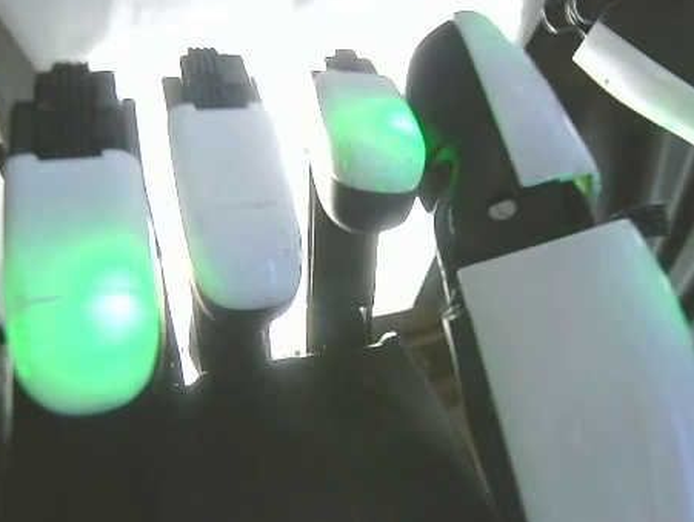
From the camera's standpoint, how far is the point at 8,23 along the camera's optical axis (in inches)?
11.88

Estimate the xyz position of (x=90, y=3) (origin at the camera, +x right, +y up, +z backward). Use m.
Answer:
(-0.171, 0.172, -0.320)

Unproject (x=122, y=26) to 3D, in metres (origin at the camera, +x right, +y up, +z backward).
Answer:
(-0.158, 0.165, -0.340)

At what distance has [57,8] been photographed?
31.1 centimetres

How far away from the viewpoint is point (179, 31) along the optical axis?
367mm

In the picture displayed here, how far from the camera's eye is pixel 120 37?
1.130 ft

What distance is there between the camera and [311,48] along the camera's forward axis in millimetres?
450

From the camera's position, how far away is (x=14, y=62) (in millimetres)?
317

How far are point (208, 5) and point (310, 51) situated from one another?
109mm

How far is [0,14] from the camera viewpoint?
296 millimetres

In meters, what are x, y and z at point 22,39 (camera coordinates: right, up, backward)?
(-0.212, 0.145, -0.310)

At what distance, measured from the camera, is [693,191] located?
832mm

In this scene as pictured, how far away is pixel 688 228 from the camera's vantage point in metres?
0.862
